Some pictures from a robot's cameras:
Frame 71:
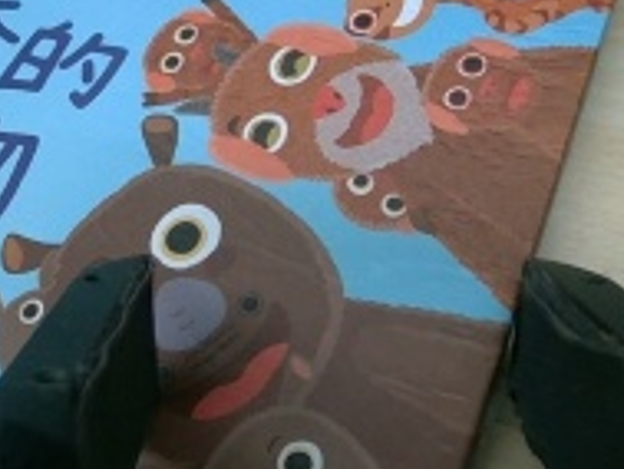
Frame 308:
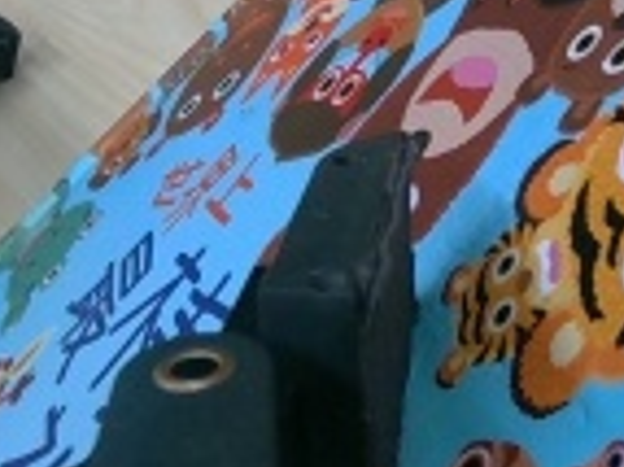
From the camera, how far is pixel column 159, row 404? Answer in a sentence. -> Pixel column 159, row 404 sits 7.0 centimeters from the camera.
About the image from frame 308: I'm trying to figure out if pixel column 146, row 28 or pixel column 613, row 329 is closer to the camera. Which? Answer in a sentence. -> Of pixel column 146, row 28 and pixel column 613, row 329, the shallower in depth is pixel column 613, row 329.
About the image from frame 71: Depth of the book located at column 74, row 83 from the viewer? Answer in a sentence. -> The book located at column 74, row 83 has a depth from the camera of 14.9 centimeters.
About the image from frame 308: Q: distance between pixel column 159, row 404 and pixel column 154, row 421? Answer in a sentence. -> Taking depth into account, pixel column 159, row 404 and pixel column 154, row 421 are 0.2 centimeters apart.
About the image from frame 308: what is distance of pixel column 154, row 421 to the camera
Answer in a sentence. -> From where the picture was taken, pixel column 154, row 421 is about 6.8 centimeters away.
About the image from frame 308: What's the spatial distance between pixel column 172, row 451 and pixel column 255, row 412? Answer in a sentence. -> The estimated distance from pixel column 255, row 412 to pixel column 172, row 451 is 0.6 centimeters.
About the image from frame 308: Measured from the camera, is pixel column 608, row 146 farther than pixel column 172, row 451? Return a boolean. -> true
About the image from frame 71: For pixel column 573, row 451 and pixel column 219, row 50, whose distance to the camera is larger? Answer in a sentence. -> Given pixel column 573, row 451 and pixel column 219, row 50, the farther one from the lens is pixel column 219, row 50.
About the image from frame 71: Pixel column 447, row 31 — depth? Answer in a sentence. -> Looking through the camera, pixel column 447, row 31 is about 12.9 centimeters away.
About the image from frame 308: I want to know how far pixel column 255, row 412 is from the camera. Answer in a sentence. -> The camera depth at pixel column 255, row 412 is 6.8 centimeters.
